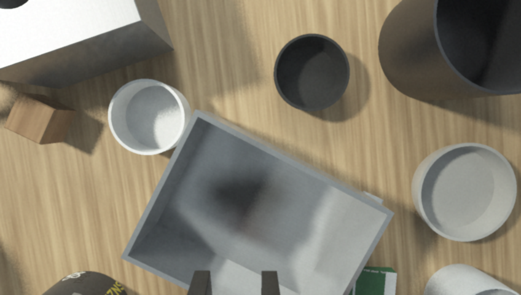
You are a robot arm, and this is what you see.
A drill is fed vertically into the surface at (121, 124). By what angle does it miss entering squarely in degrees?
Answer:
90 degrees
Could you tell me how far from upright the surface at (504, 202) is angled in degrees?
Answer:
9 degrees
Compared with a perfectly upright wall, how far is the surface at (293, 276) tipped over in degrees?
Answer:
90 degrees
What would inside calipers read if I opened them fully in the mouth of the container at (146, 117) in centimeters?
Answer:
4.7 centimeters
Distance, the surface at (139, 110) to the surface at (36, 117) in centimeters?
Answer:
6.4 centimeters
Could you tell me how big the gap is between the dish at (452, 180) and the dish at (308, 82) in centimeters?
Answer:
8.1 centimeters
